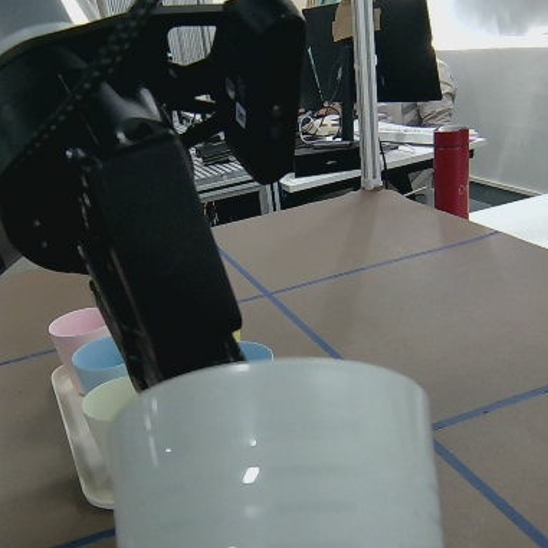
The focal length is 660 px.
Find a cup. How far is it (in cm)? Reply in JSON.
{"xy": [278, 511], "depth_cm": 13.5}
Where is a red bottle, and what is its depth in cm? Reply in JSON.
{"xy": [450, 140], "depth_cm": 122.4}
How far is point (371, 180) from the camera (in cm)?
137.9
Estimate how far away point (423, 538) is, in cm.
14.8
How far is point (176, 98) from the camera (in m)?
0.293
